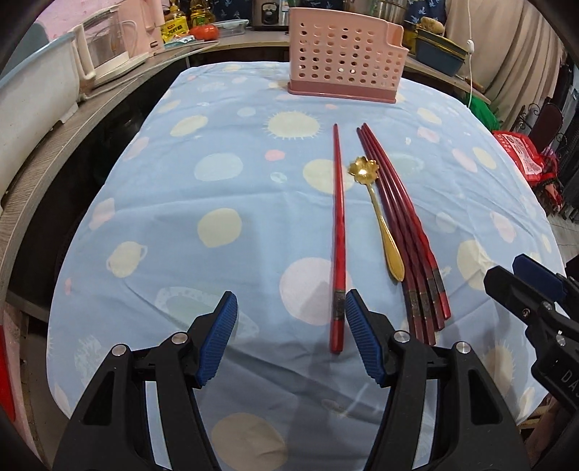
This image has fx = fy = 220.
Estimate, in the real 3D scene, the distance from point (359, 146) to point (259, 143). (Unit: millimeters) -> around 109 mm
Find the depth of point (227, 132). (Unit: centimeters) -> around 23.5 cm
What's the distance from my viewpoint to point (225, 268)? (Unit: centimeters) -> around 14.8 cm
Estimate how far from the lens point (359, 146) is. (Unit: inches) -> around 8.8 in
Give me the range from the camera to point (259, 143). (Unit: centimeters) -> around 22.2 cm
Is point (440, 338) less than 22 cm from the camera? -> yes
